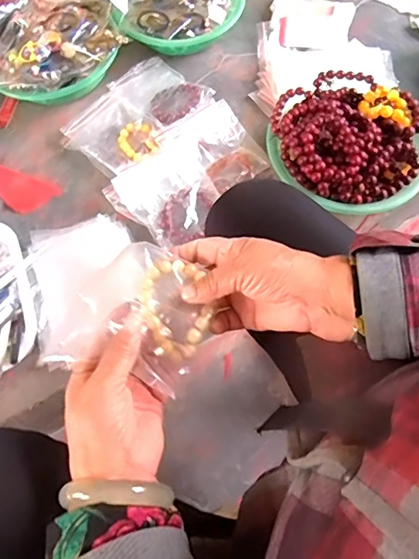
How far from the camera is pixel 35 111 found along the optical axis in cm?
82.9

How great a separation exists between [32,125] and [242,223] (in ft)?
1.72

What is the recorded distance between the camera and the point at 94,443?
0.34 m

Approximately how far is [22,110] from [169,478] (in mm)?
663

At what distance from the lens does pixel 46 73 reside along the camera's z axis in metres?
0.74

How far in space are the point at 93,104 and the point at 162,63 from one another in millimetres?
154

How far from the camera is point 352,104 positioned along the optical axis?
73.5cm

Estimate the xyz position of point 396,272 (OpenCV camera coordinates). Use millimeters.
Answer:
(132, -6, 338)

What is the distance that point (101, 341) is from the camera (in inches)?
15.39

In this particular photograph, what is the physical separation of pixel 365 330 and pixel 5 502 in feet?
0.94

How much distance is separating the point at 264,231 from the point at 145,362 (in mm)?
184

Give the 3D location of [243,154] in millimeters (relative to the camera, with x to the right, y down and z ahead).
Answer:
(54, -198, 731)

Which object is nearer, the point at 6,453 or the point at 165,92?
the point at 6,453

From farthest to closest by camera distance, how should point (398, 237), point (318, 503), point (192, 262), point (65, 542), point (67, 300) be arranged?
1. point (67, 300)
2. point (192, 262)
3. point (398, 237)
4. point (65, 542)
5. point (318, 503)

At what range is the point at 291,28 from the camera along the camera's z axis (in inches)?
32.90

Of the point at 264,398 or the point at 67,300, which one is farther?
the point at 264,398

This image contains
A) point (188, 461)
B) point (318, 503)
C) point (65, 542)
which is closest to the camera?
point (318, 503)

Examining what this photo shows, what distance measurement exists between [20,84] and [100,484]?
65.6 centimetres

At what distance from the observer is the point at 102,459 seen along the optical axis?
33.8 centimetres

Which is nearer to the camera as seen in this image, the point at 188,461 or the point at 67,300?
the point at 67,300

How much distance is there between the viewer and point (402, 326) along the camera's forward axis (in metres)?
0.34

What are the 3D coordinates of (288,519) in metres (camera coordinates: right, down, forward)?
(0.047, 0.138, 0.307)

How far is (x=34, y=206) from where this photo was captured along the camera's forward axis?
0.76m
